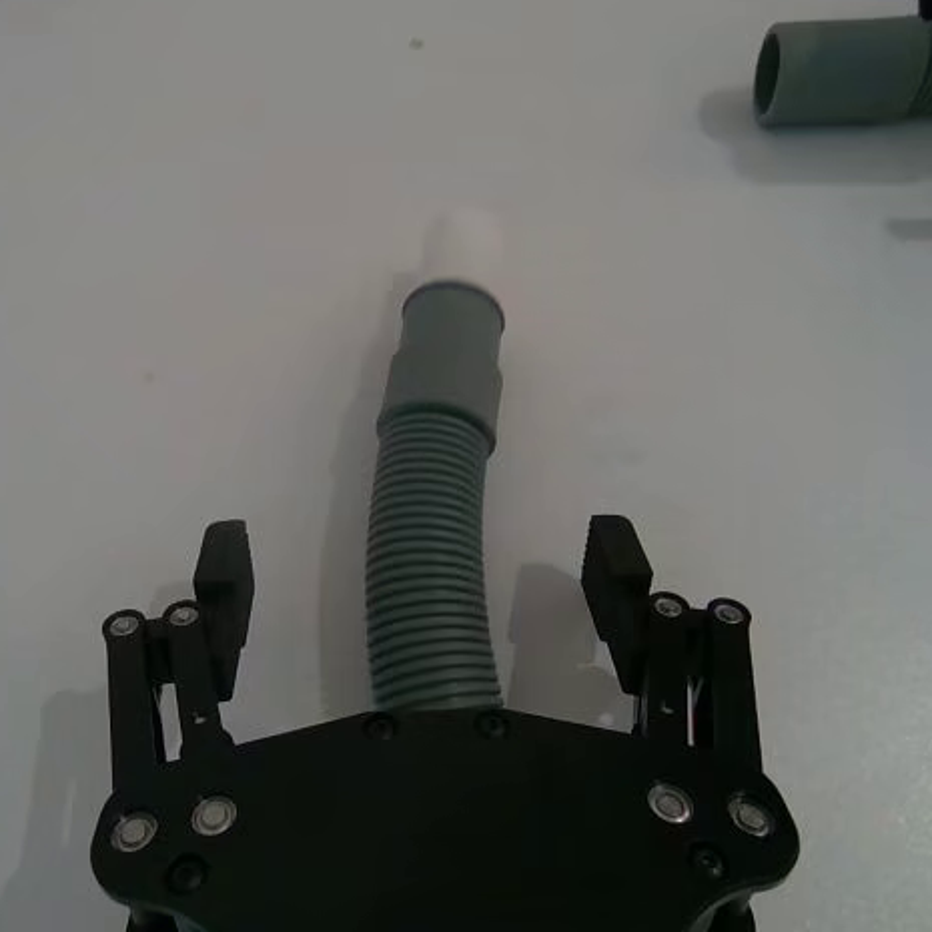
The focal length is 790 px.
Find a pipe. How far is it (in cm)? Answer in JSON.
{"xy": [894, 69], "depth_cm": 25.1}
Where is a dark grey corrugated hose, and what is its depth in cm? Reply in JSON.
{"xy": [425, 582], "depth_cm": 16.5}
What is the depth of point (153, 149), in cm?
30.8
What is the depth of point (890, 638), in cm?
18.3
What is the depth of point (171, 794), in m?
0.105
